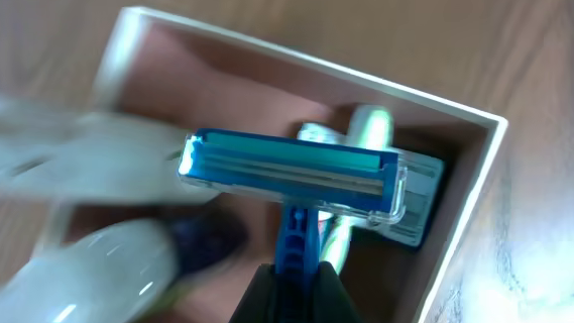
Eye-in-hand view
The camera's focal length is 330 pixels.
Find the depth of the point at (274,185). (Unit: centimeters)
Approx. 7.3 centimeters
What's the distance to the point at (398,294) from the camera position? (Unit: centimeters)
Approx. 20.5 centimeters
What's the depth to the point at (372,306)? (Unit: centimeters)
Approx. 20.9 centimeters
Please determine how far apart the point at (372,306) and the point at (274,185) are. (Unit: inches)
Approx. 6.7 inches
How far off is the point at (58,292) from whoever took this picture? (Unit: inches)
Approx. 5.2 inches
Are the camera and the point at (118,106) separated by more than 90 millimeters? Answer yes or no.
Yes
